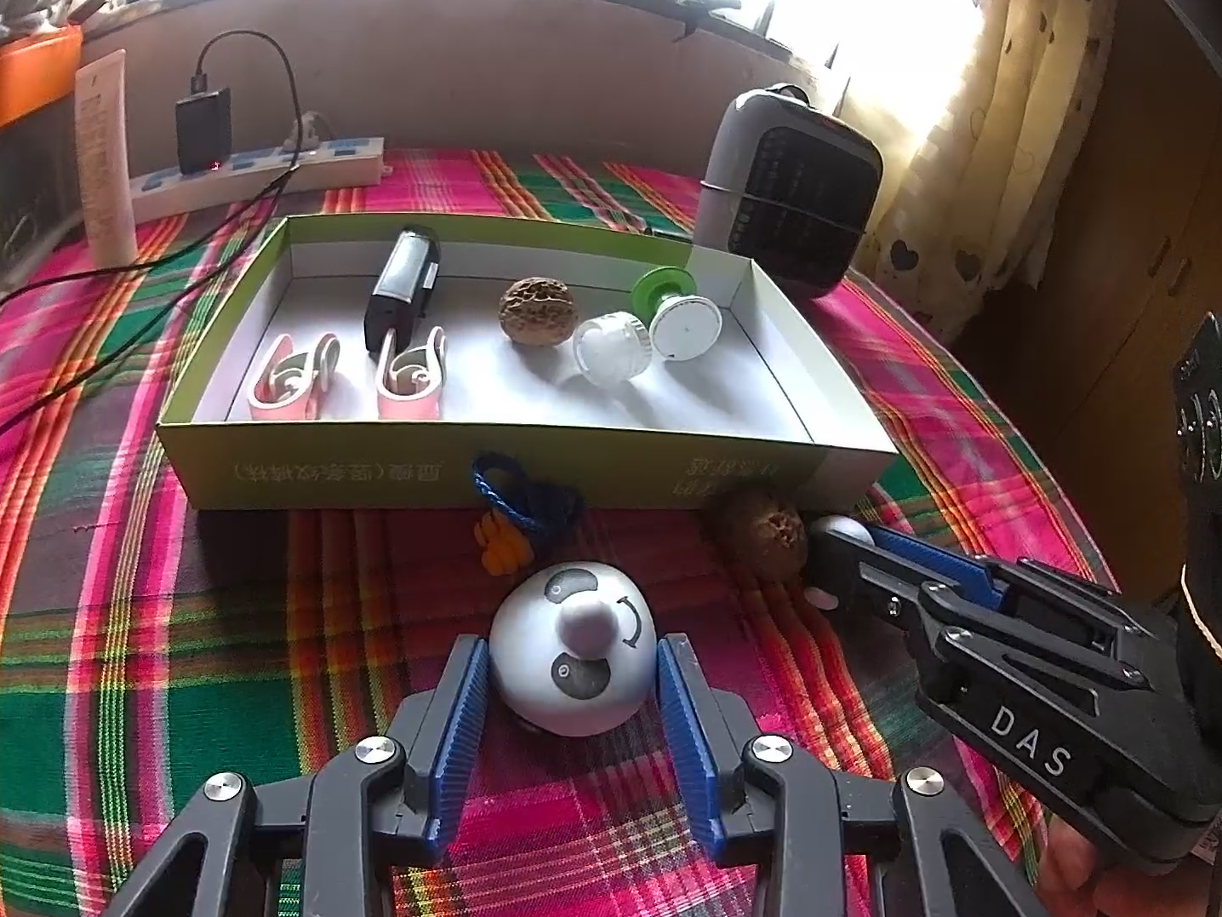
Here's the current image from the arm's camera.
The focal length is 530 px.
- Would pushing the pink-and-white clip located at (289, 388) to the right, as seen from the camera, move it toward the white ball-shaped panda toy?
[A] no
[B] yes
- B
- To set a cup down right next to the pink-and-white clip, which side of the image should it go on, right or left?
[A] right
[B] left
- B
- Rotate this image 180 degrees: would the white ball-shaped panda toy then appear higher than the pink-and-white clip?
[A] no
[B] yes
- B
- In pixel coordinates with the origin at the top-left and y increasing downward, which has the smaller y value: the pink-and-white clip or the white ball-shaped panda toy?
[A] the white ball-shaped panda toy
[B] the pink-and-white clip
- B
